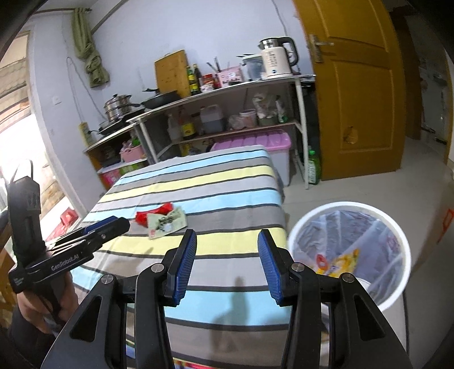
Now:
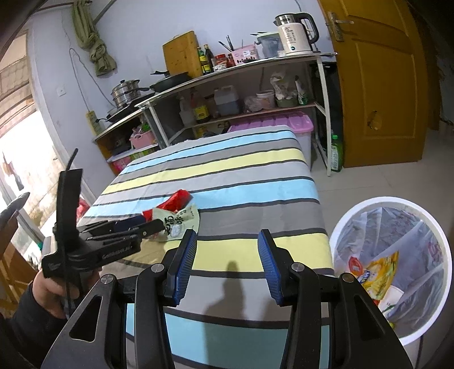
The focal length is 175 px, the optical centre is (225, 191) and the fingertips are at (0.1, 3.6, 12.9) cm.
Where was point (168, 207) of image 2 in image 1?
[162, 212]
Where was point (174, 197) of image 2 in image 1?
[166, 205]
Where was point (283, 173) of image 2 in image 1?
[253, 185]
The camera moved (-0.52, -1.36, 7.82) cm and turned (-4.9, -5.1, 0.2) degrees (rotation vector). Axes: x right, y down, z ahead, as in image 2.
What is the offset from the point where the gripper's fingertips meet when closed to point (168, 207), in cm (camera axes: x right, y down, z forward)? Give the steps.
Match in image 1: (162, 212)
Lens distortion: too large to triangulate
Depth by eye: about 27.5 cm
Right of the camera: about -9.3 cm
Down from the camera: about 2.7 cm
Offset = (right, down, depth) - fingertips = (-9.3, 2.7, 27.5) - (0.1, 3.6, 12.9) = (-9.4, -0.9, 14.6) cm
If I closed now, would that point be between the fingertips? no
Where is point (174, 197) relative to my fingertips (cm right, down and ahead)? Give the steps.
Match in image 1: (166, 205)
Lens distortion: too large to triangulate
Depth by eye: about 28.1 cm
Right of the camera: about -8.4 cm
Down from the camera: about 1.1 cm
Offset = (right, down, depth) - fingertips = (-8.4, 1.1, 28.1) - (0.1, 3.6, 12.9) = (-8.5, -2.5, 15.2) cm
If I closed now, would that point be between the fingertips? no
